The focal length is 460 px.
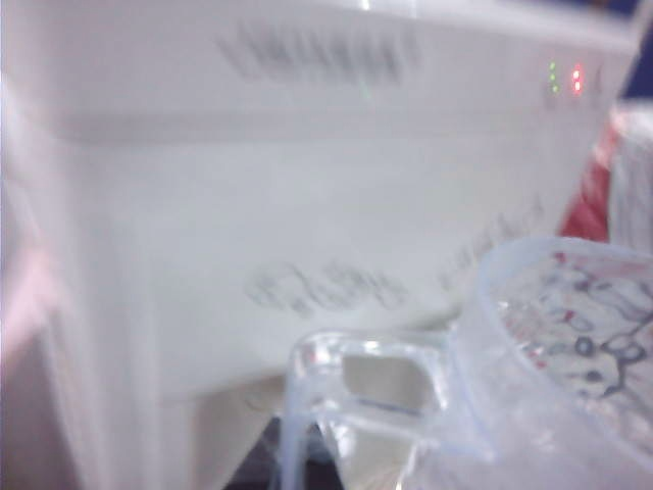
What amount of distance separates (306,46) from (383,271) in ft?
0.349

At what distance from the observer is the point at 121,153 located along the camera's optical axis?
130 millimetres

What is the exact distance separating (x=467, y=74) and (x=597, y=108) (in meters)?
0.114

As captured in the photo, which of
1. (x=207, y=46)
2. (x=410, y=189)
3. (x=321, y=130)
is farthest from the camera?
(x=410, y=189)

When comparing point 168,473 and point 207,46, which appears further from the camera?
point 168,473

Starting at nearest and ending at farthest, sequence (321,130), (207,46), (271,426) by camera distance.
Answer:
1. (271,426)
2. (207,46)
3. (321,130)

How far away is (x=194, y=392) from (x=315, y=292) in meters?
0.063

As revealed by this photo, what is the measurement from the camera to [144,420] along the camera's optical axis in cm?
18.0

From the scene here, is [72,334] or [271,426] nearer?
[271,426]

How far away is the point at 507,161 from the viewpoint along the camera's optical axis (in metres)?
0.230

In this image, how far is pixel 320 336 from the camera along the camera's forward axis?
208 mm

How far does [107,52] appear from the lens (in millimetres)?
117

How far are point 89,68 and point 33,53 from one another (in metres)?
0.012

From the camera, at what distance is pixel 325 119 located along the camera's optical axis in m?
0.160

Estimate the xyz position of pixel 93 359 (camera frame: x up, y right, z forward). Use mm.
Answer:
(-38, -81, 157)

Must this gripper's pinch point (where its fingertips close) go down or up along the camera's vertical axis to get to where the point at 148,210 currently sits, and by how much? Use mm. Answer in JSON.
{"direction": "up", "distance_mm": 49}

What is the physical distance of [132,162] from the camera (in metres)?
0.133

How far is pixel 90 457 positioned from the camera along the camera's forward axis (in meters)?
0.183

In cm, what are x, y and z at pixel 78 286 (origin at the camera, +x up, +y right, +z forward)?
(-1.2, -7.9, 14.3)

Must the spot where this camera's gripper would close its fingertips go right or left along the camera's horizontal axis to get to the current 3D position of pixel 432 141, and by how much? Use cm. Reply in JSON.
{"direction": "right", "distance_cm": 5.0}

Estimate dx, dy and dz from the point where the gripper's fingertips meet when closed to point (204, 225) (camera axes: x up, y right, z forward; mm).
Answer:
(45, -34, 59)

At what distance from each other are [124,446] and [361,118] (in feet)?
0.509

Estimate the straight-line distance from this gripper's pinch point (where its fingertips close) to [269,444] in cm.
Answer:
1.0

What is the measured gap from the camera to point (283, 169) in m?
0.160

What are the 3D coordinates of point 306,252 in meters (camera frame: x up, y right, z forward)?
(-0.003, -0.011, 0.183)

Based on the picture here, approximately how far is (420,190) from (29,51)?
0.146m

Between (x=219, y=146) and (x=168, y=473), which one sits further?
(x=168, y=473)
